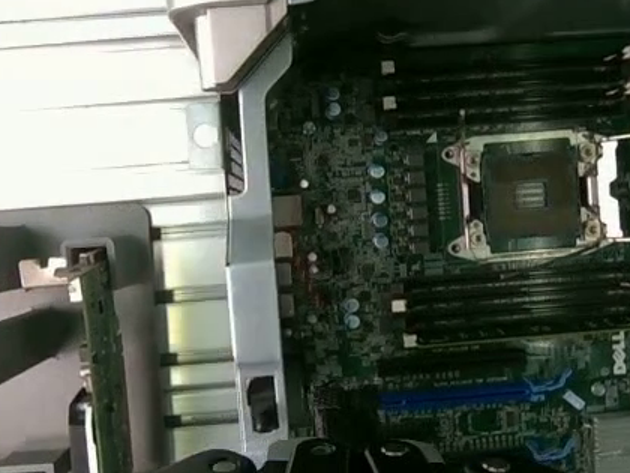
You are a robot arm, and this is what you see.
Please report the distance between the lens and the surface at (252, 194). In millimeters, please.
217mm

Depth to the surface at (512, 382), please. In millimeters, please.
356mm

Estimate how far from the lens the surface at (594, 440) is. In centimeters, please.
35.5cm

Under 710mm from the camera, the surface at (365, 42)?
Yep

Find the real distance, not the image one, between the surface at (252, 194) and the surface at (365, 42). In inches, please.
6.2in

